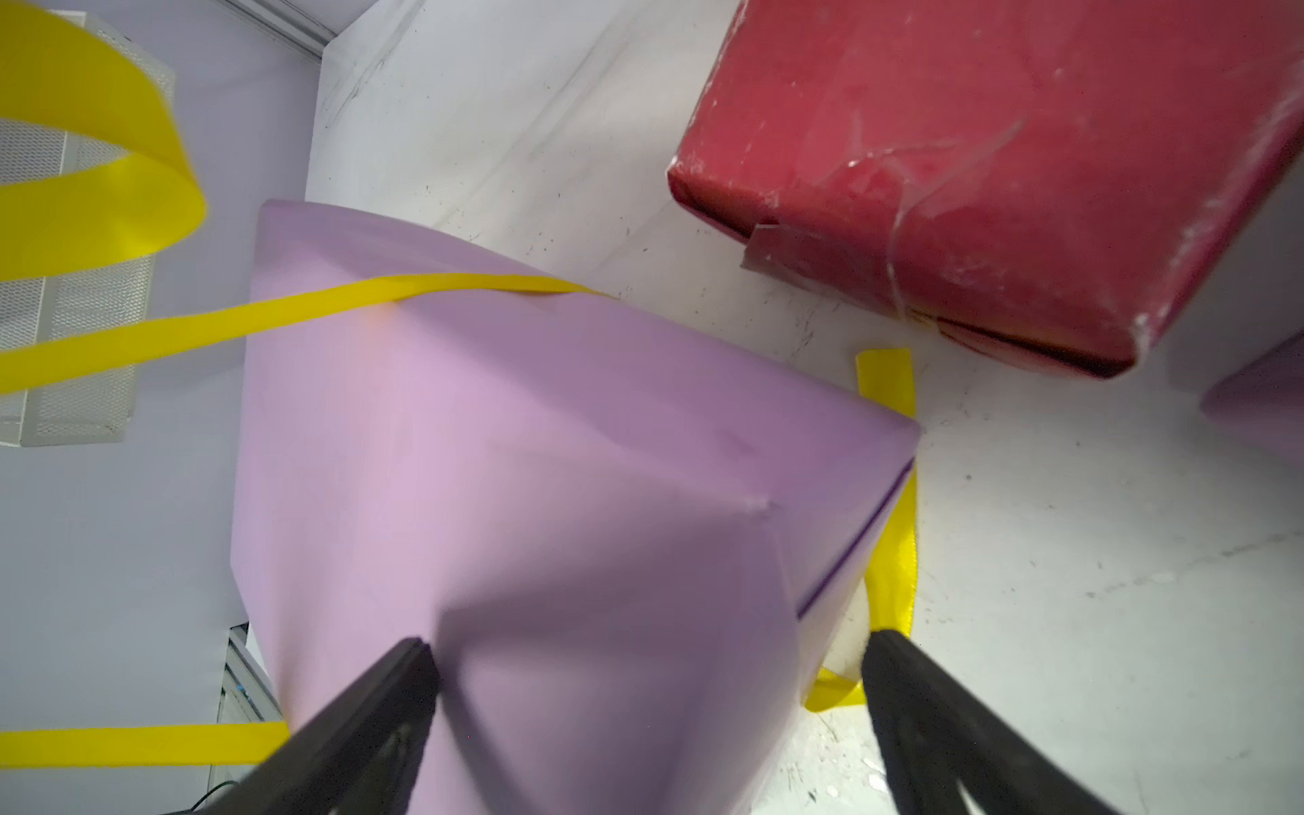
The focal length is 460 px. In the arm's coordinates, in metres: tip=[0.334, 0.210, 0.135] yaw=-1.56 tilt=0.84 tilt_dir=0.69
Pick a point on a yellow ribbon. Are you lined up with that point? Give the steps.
Yellow ribbon: pixel (885, 380)
Spot straight below the gripper: (646, 658)
Gap right in the image ≈ 0.033 m
Gap up in the image ≈ 0.071 m
Image right, in the arm's axes = (cos(yaw), sin(yaw)) = (cos(-1.56), sin(-1.56)) = (0.011, -1.000)
Image up, in the arm's axes = (-sin(yaw), cos(yaw)) = (1.000, 0.011)
Move = gap right · image right + gap up · image up = 0.033 · (0.011, -1.000) + 0.071 · (1.000, 0.011) = (0.071, -0.032) m
Target = tip + move = (0.334, 0.210) + (0.071, -0.032) = (0.405, 0.178) m
Length of the move = √(0.071² + (-0.032)²) = 0.078 m
Lined up (within 0.02 m)? 0.078 ≥ 0.02, so no
